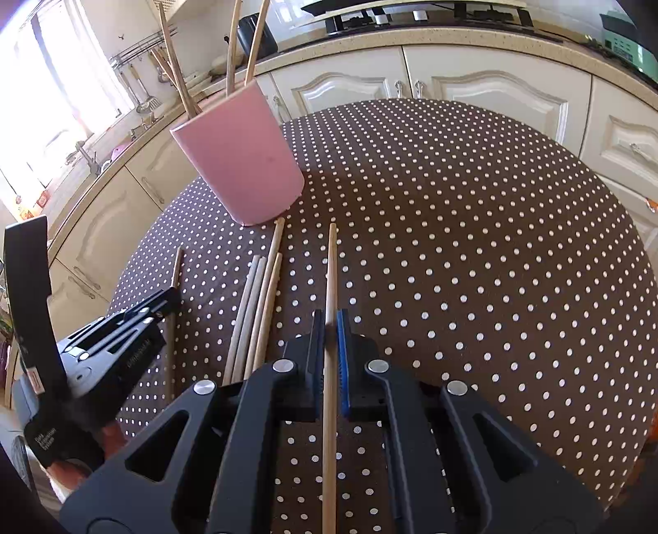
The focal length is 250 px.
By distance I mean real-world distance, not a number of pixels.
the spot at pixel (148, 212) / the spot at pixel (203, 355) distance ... 0.89 metres.
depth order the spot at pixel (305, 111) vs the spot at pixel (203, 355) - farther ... The spot at pixel (305, 111).
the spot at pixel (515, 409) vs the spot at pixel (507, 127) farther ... The spot at pixel (507, 127).
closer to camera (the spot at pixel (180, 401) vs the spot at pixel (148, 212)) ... The spot at pixel (180, 401).
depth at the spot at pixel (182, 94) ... 0.17 metres.
